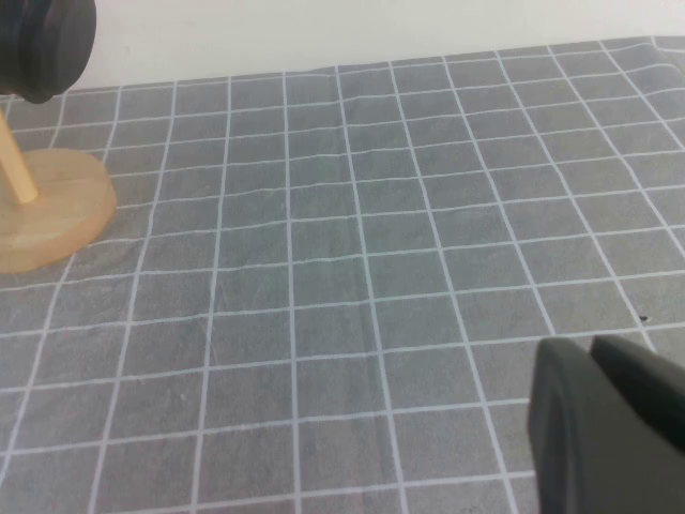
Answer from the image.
| the surface at (292,174) or the surface at (461,251) in front | surface at (461,251) |
| the surface at (313,225)–the surface at (292,174) distance (millimetres) | 70 |
| depth reading for the surface at (356,161) (millimetres) | 549 |
| the surface at (169,293) distance from viewpoint (millimetres) | 440 |
| depth of the surface at (67,254) (millimetres) | 470 |
| camera depth of the surface at (313,225) (millimetres) | 485 |
| the surface at (354,259) camera distance (millimetres) | 456 |
